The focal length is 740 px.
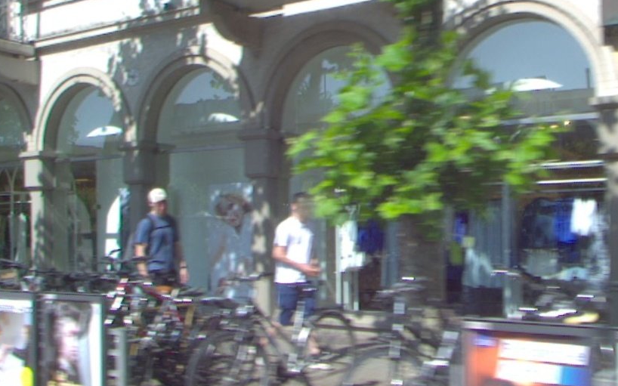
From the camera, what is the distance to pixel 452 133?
16.0 feet

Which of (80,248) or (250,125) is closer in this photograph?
(250,125)

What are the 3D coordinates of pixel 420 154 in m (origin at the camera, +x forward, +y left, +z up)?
(5.13, -0.78, 0.26)

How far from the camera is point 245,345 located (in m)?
5.48

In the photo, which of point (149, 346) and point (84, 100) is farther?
point (84, 100)

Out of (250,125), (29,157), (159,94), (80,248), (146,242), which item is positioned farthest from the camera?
(80,248)

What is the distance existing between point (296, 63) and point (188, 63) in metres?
2.00

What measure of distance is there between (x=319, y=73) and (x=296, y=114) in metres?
0.66

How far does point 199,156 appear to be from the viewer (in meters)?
13.2

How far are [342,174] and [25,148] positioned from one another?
11.5 m

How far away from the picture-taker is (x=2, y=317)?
19.7 ft

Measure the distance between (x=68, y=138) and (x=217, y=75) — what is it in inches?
138

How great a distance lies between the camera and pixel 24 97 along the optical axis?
45.5ft

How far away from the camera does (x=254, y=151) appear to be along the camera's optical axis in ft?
34.7

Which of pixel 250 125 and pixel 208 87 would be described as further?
pixel 208 87

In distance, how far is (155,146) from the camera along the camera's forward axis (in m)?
12.0

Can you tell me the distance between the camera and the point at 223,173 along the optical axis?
1290 cm

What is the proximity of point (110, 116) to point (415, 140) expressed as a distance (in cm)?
926

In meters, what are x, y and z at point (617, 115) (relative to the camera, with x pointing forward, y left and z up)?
(7.62, -3.27, 0.79)

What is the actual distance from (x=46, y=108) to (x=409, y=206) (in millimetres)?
10197

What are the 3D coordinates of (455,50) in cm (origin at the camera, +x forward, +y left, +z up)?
(498, -100, 92)

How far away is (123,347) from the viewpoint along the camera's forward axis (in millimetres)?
5217

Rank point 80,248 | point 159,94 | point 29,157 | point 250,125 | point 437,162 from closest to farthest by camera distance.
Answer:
point 437,162 → point 250,125 → point 159,94 → point 29,157 → point 80,248
